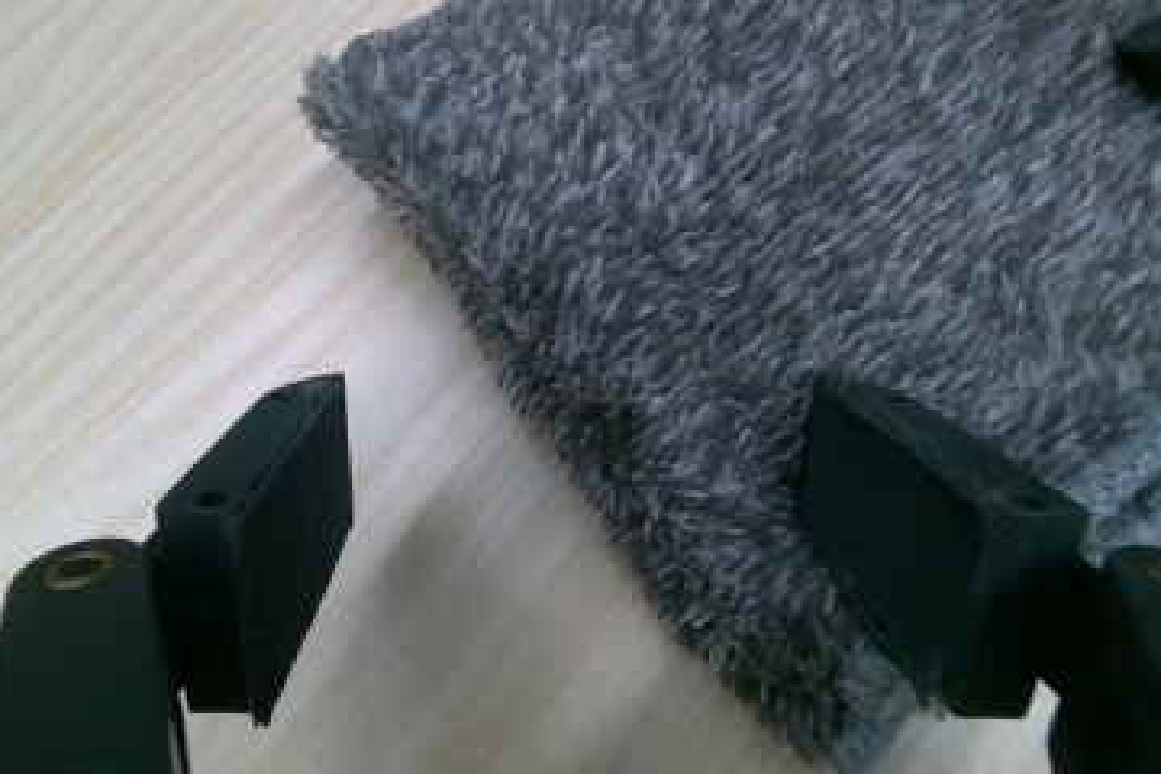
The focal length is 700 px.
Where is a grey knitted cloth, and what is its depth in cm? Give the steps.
Position in the image: (727, 195)
Opposite edges: (554, 440), (1108, 44)
Span in the image = √((1108 - 554)² + (440 - 44)²) = 681 px
Real span ≈ 11.9 cm
Depth = focal length · real span / span in the image = 700 · 11.9 / 681 = 12.2 cm
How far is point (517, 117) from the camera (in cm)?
12.1
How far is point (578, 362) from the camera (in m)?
0.111
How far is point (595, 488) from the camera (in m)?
0.114
